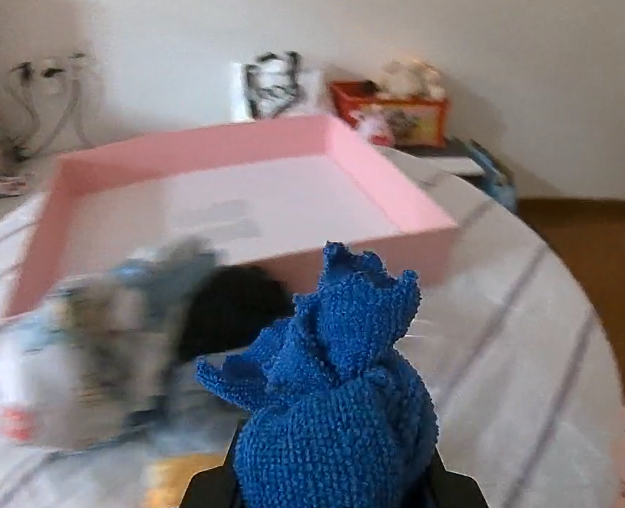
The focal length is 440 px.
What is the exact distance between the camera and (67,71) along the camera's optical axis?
1.172m

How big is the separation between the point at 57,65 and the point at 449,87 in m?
1.363

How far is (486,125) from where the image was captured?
1.671 meters

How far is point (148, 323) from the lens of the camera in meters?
0.181

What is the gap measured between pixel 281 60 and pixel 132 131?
1.759ft

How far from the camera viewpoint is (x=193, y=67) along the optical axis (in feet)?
4.254

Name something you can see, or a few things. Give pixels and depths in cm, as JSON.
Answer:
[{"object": "bunched blue cloth", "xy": [329, 440], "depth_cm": 7.7}, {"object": "shallow pink box", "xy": [257, 189], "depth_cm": 36.3}, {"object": "striped white cover", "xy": [509, 325], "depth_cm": 22.8}]

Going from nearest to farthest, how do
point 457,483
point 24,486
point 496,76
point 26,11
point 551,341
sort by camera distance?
point 457,483
point 24,486
point 551,341
point 26,11
point 496,76

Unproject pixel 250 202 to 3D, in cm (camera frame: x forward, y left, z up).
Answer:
(34.5, 4.8, 4.1)

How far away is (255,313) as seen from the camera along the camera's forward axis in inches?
7.96

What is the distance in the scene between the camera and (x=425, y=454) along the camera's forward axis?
85mm

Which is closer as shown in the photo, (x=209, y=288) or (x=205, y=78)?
(x=209, y=288)

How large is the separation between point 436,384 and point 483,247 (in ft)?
0.438

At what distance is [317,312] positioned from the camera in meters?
0.102

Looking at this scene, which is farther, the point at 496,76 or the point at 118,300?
the point at 496,76

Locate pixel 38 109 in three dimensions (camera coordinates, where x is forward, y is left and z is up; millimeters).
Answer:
(1204, 891, 510)

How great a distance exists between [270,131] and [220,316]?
0.837 feet

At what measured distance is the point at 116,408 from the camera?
0.557 feet
